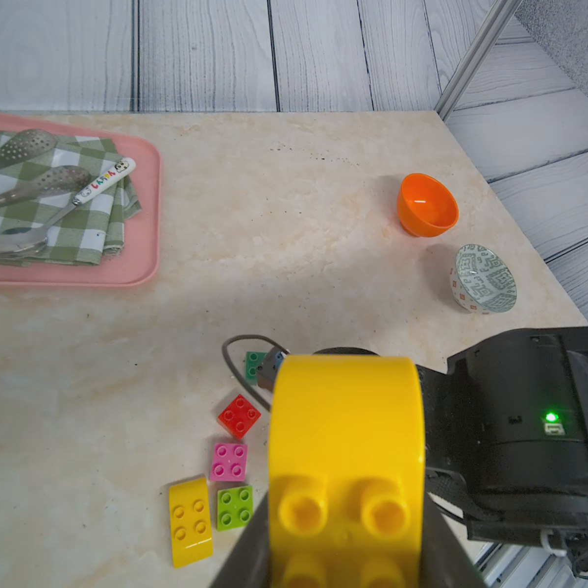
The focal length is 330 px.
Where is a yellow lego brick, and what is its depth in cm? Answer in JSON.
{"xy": [190, 517], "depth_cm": 28.7}
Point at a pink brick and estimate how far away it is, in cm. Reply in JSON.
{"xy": [229, 462], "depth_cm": 31.4}
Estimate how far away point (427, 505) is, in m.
0.082
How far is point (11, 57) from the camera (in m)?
0.366
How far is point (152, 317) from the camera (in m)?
0.358
